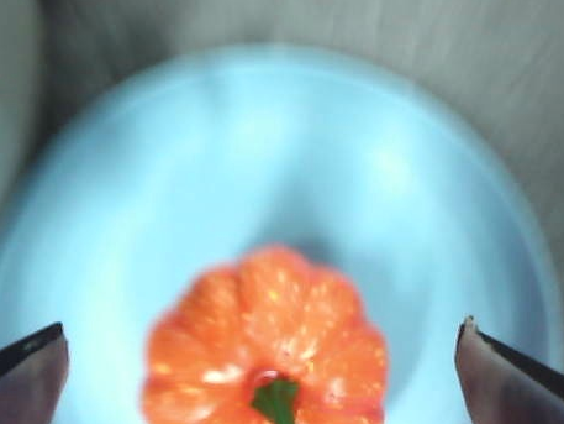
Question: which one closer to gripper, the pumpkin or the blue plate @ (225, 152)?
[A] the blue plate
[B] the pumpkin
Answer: B

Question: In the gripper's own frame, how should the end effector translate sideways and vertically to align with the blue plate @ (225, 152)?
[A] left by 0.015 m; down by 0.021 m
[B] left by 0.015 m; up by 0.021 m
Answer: B

